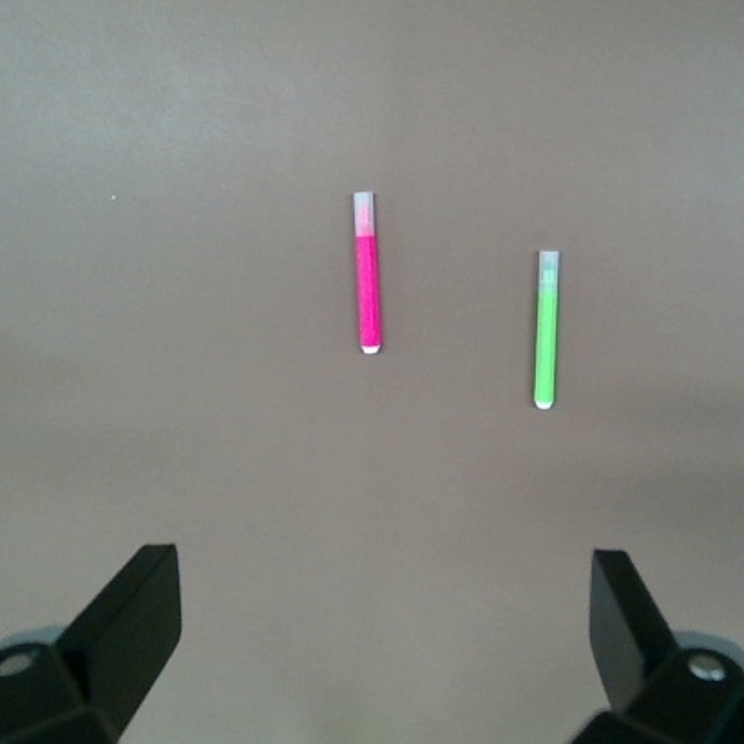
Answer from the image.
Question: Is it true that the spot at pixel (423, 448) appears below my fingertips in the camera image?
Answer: no

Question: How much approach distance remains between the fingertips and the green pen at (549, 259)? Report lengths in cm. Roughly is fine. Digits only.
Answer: 42

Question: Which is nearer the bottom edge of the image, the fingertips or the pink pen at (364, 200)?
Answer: the fingertips

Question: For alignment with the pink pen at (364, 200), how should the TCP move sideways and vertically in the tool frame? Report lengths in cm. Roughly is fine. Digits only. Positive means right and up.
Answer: -5, +10

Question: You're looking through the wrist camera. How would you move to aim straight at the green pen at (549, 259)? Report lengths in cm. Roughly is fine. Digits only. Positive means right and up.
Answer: +11, +5

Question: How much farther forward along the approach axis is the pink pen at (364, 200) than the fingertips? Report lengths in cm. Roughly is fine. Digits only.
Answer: 42

